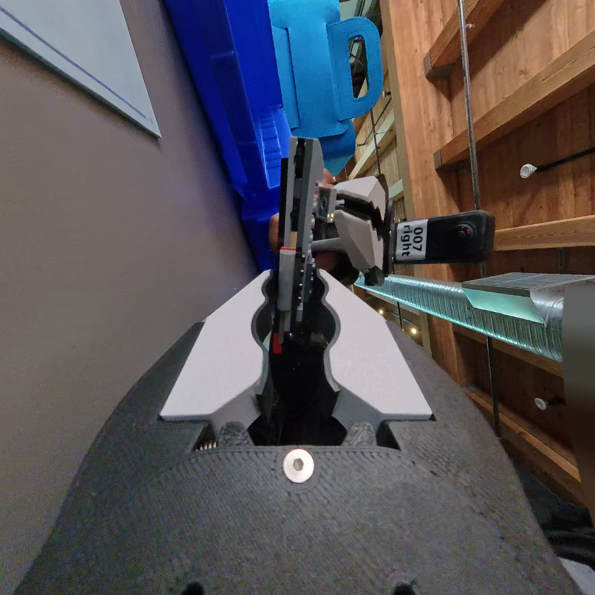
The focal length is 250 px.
Compared with the surface at (x=559, y=179), is the surface at (x=50, y=28) closer to the camera? Yes or no?

yes

distance the surface at (x=241, y=376) and the surface at (x=297, y=77)
(Unit: cm) Round it.

about 67 centimetres

Is the surface at (x=147, y=47) out past 7 centimetres from the camera? Yes or no?

yes

Given the surface at (x=297, y=77) and the surface at (x=385, y=18), return the one closer to the camera.

the surface at (x=297, y=77)

Can you tell how far the surface at (x=331, y=367) is from the camera in cm? Round it.

about 8 centimetres

Please tell me the depth of the surface at (x=241, y=376) as seen from the camera. (Unit: cm) Round it.

about 7 centimetres

